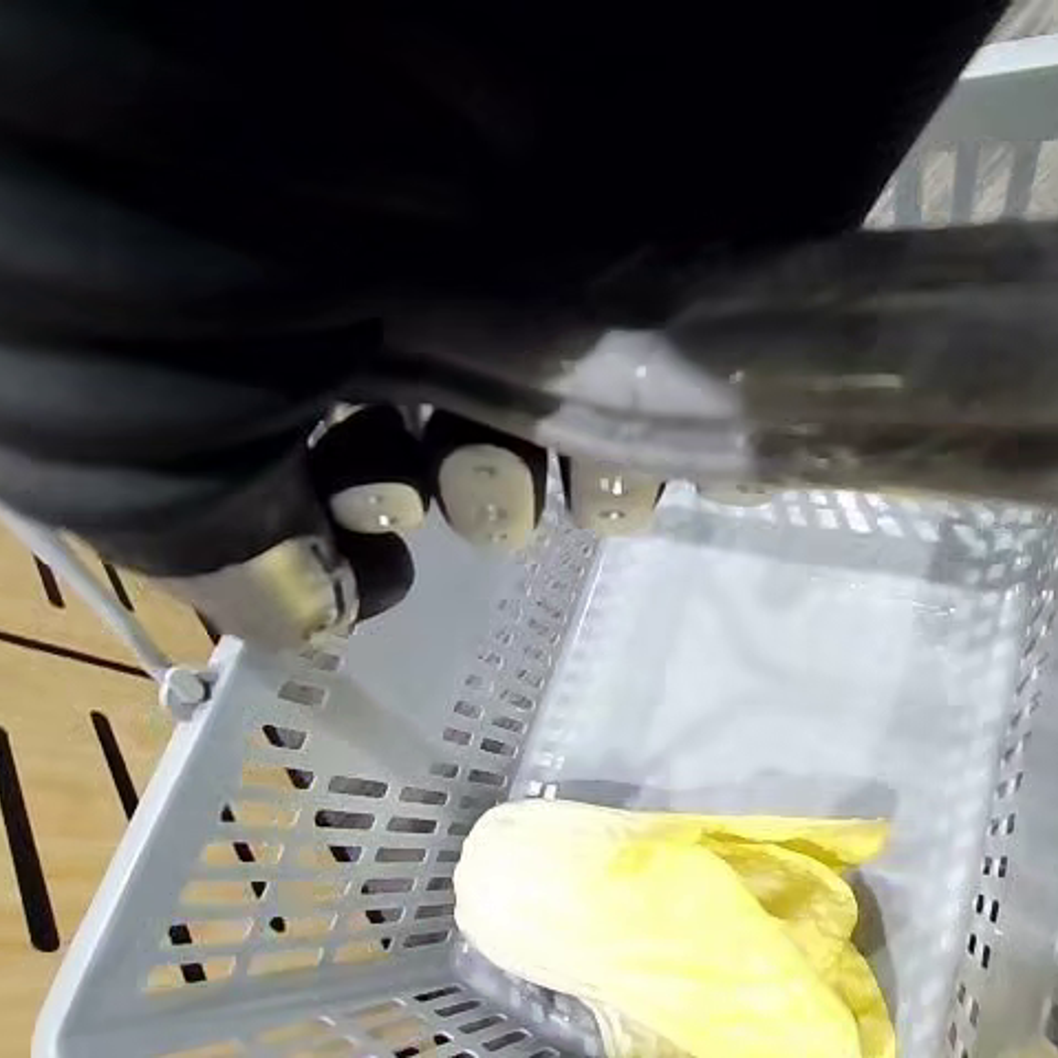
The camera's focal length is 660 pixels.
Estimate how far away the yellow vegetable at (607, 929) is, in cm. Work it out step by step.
Physical span ~ 15.8 cm
Endpoints: (463, 929), (851, 929)
Span in pixels = 851 - 463 = 388 px
Depth = focal length * physical span / span in pixels = 660 * 15.8 / 388 = 26.9 cm
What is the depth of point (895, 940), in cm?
27.4
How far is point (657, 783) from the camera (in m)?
0.343
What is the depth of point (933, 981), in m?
0.261
